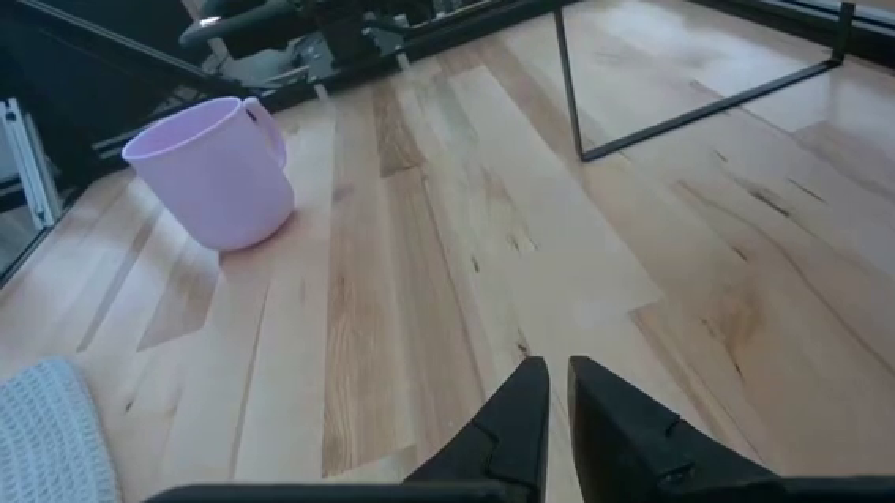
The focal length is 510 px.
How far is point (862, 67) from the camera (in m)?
0.354
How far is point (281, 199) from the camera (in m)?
0.397
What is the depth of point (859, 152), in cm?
28.7
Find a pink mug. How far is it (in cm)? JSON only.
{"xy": [209, 156], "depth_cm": 34.3}
